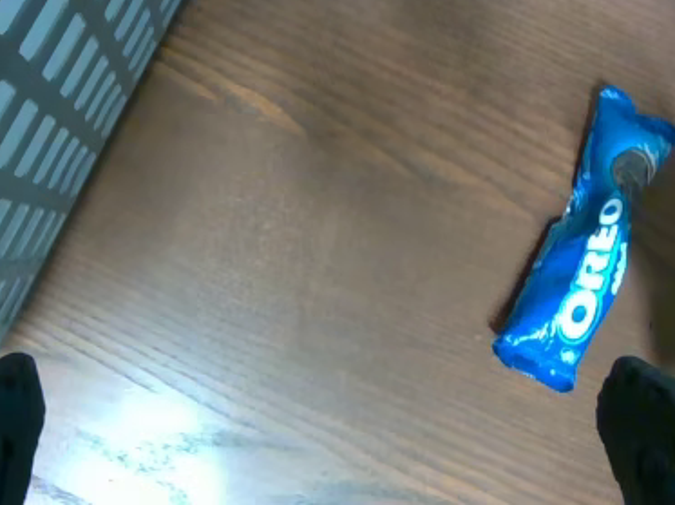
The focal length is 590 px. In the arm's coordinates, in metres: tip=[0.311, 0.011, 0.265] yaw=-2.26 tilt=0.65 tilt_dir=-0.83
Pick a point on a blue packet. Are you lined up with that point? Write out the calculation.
Blue packet: pixel (572, 285)
Where the gripper would land if it went straight down: (269, 318)
Gap right in the picture ~ 0.175 m
Gap up in the picture ~ 0.020 m
Picture right, in the arm's axes = (cos(yaw), sin(yaw)) = (cos(-2.26), sin(-2.26)) = (-0.636, -0.772)
Picture up, in the arm's axes = (-sin(yaw), cos(yaw)) = (0.772, -0.636)
Move = gap right * picture right + gap up * picture up = 0.175 * (-0.636, -0.772) + 0.020 * (0.772, -0.636) = (-0.096, -0.148) m
New position = tip + move = (0.311, 0.011) + (-0.096, -0.148) = (0.215, -0.137) m
Length of the move = sqrt((-0.096)**2 + (-0.148)**2) = 0.176 m
Lined up (within 0.02 m)? 0.176 >= 0.02, so no
